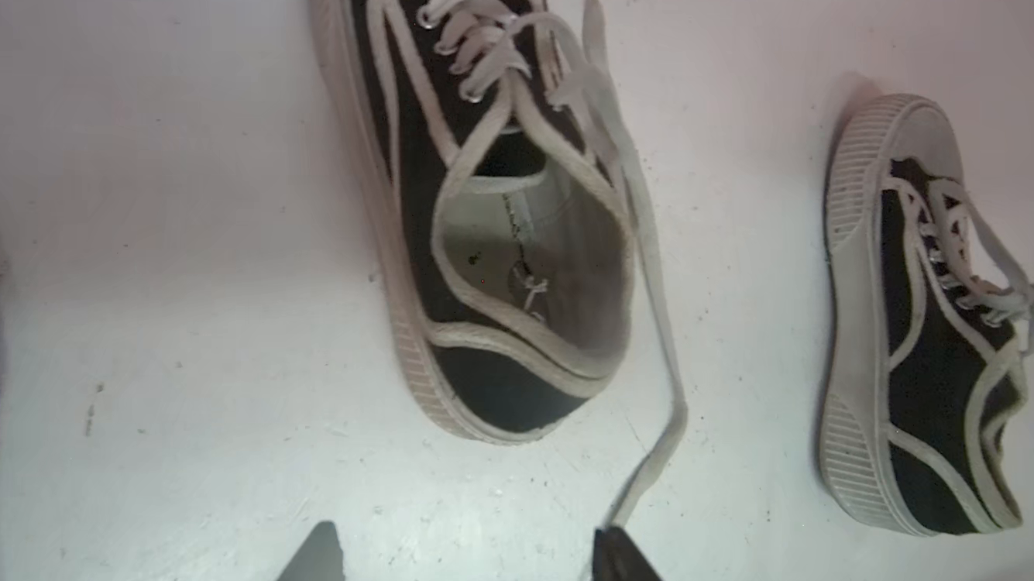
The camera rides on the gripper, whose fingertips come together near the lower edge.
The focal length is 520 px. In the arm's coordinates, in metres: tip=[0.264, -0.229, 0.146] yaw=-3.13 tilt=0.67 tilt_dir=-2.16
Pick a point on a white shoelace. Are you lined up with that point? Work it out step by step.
White shoelace: pixel (482, 27)
Where the gripper would land, going straight down: (331, 414)
Error right in the picture ≈ 0.041 m
Error up in the picture ≈ 0.135 m
Picture right, in the arm's axes = (cos(yaw), sin(yaw)) = (cos(-3.13), sin(-3.13)) = (-1.000, -0.012)
Picture up, in the arm's axes = (-sin(yaw), cos(yaw)) = (0.012, -1.000)
Move = error right * picture right + error up * picture up = 0.041 * (-1.000, -0.012) + 0.135 * (0.012, -1.000) = (-0.039, -0.135) m
New position = tip + move = (0.264, -0.229) + (-0.039, -0.135) = (0.225, -0.364) m
Length of the move = sqrt((-0.039)^2 + (-0.135)^2) = 0.141 m
Lined up (within 0.02 m)? 0.141 >= 0.02, so no
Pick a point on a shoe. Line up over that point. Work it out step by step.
Shoe: pixel (926, 386)
Where the gripper would land, going straight down: (331, 414)
Error right in the picture ≈ 0.295 m
Error up in the picture ≈ 0.000 m
Picture right, in the arm's axes = (cos(yaw), sin(yaw)) = (cos(-3.13), sin(-3.13)) = (-1.000, -0.012)
Picture up, in the arm's axes = (-sin(yaw), cos(yaw)) = (0.012, -1.000)
Move = error right * picture right + error up * picture up = 0.295 * (-1.000, -0.012) + 0.000 * (0.012, -1.000) = (-0.295, -0.004) m
New position = tip + move = (0.264, -0.229) + (-0.295, -0.004) = (-0.031, -0.233) m
Length of the move = sqrt((-0.295)^2 + (-0.004)^2) = 0.295 m
Lined up to begin with (within 0.02 m)? 0.295 >= 0.02, so no
